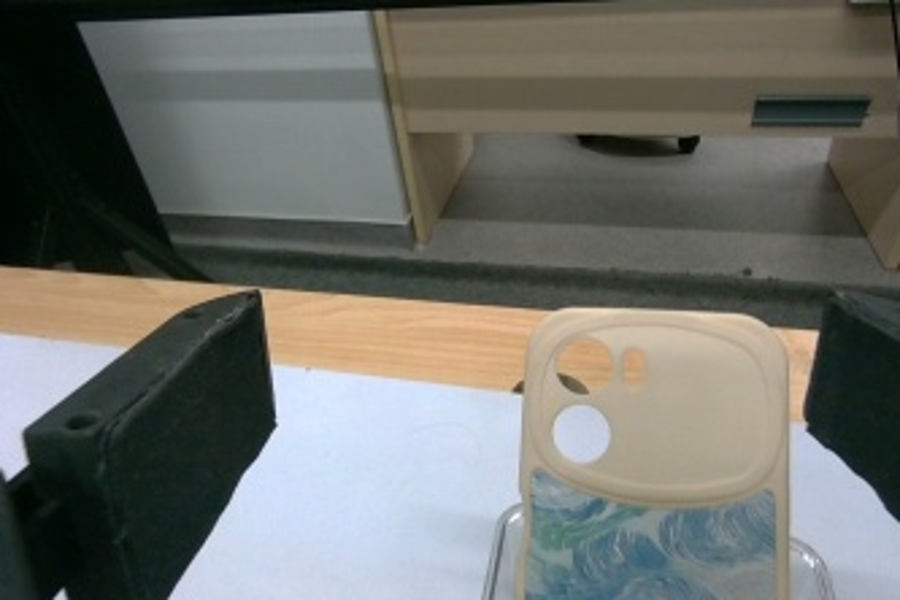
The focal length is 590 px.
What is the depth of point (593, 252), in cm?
153.4
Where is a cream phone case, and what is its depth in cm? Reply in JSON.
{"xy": [652, 466], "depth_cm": 18.1}
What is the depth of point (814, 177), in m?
1.747
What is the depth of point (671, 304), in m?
1.347
